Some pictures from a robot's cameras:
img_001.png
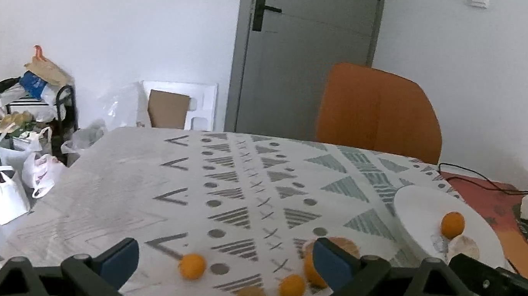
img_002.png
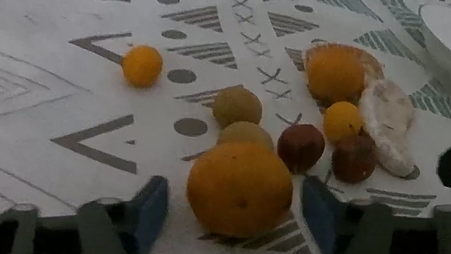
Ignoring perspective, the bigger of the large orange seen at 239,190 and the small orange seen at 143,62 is the large orange.
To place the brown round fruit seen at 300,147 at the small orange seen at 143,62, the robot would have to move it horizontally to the left in the image.
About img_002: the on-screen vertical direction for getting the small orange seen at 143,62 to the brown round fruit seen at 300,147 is down
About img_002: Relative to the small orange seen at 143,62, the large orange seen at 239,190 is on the right in the image.
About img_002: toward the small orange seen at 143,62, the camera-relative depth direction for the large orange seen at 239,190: farther
